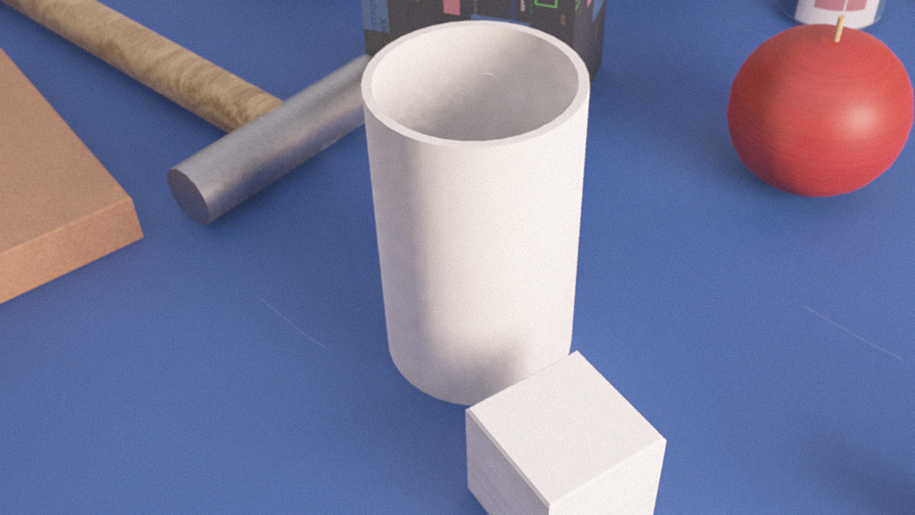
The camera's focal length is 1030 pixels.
**Question:** Using depth, how far is the hammer located at (217,100) from the cube located at (562,447) in metres? Just the number.
**Answer:** 0.250

**Question:** Is the camera closer to the cube located at (562,447) than to the spot at pixel (129,224)? Answer yes or no.
**Answer:** yes

**Question:** Kindly provide the distance between the mug located at (476,202) and the spot at pixel (705,346). (in metres) Just the number.
**Answer:** 0.126

**Question:** How far do you reckon the spot at pixel (129,224) is from the spot at pixel (370,419) in metres? Just the number.
**Answer:** 0.139

**Question:** I'd like the distance from the camera to the mug located at (476,202). (in metres) Just the number.
**Answer:** 0.296

**Question:** Which is at less depth: the hammer located at (217,100) or the spot at pixel (663,486)?
**Answer:** spot at pixel (663,486)

**Question:** Depth estimate for the spot at pixel (527,400), please. (in metres) Just the number.
**Answer:** 0.307

